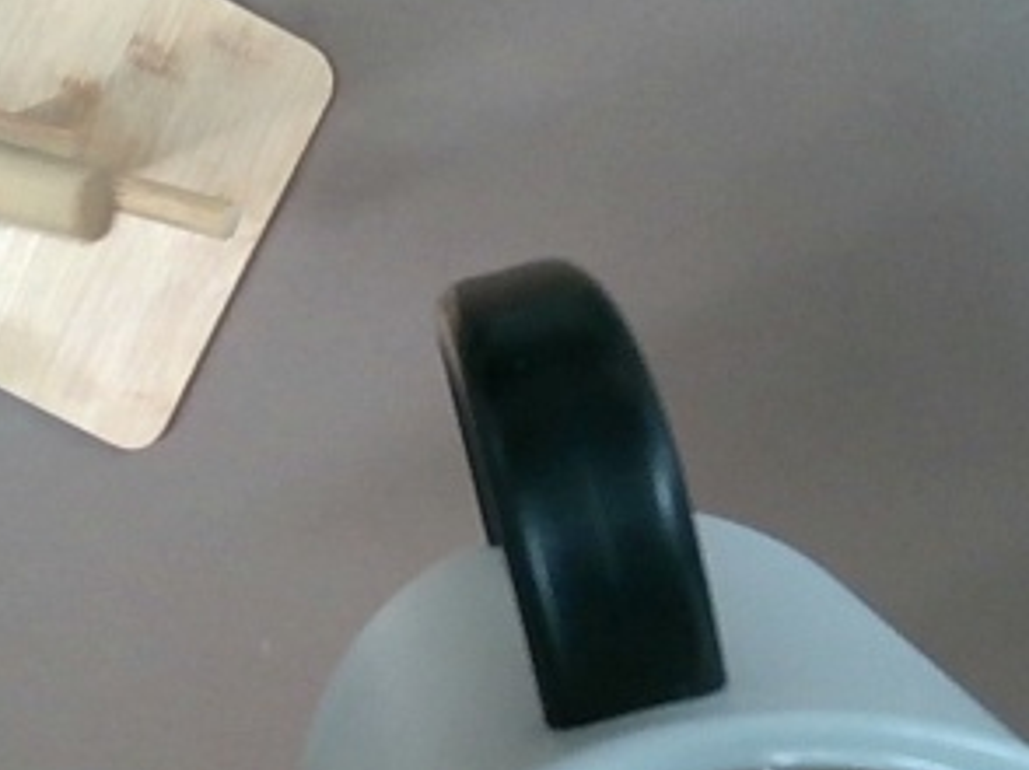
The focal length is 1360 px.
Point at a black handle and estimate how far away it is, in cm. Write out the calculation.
Pixel: (593, 488)
Edge pixels: (525, 263), (637, 711)
Size in pixels = √((637 - 525)² + (711 - 263)²) = 462 px
Physical size ≈ 4.0 cm
Depth = focal length × physical size / size in pixels = 1360 × 4.0 / 462 = 11.8 cm
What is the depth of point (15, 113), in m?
0.466
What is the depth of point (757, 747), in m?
0.110
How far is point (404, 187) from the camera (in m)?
0.496
